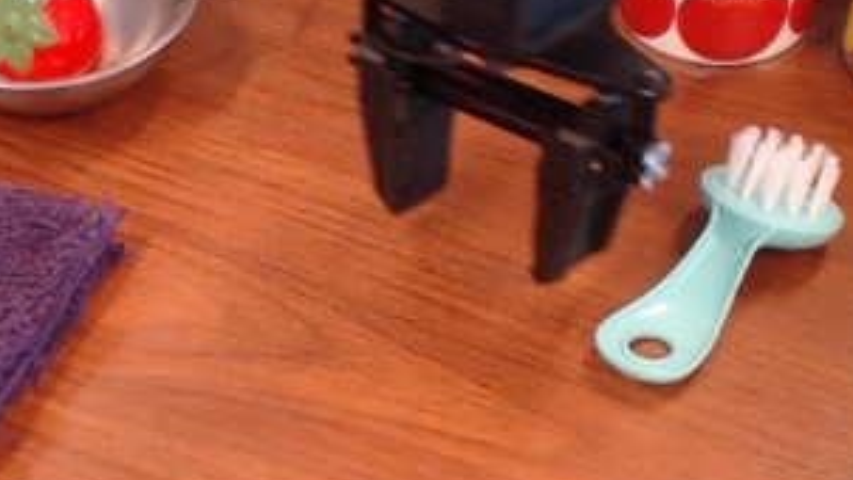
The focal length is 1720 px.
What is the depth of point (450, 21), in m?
0.45
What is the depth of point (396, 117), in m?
0.48
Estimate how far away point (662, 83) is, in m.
0.43
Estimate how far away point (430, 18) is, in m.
0.46
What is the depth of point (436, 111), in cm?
49.6
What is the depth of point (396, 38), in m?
0.48
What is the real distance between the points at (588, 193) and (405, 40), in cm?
7.3
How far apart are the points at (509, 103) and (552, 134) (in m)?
0.02
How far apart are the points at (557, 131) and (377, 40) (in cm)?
6.5
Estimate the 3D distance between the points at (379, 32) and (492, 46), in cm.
4.7
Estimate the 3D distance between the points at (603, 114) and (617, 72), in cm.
1.2
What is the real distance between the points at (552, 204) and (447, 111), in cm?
6.1
